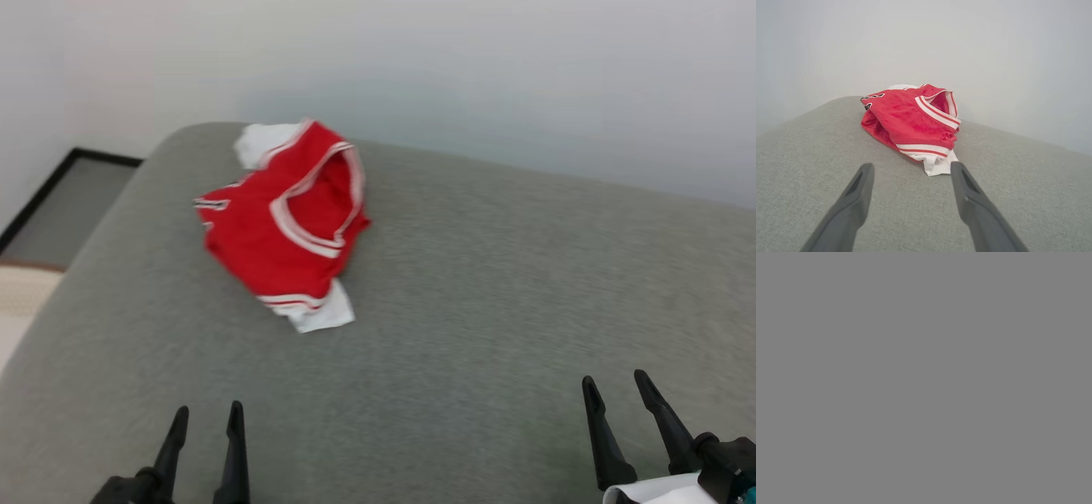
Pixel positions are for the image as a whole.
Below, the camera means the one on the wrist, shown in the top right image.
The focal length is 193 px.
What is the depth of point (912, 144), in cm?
28.9
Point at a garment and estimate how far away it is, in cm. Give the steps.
Position in the image: (911, 121)
Opposite edges: (865, 130), (958, 130)
Size in pixels = 958 − 865 = 93 px
Real size ≈ 16.9 cm
Distance = focal length × real size / size in pixels = 193 × 16.9 / 93 = 35.1 cm
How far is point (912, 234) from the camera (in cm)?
21.7
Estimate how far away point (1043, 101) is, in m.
0.617
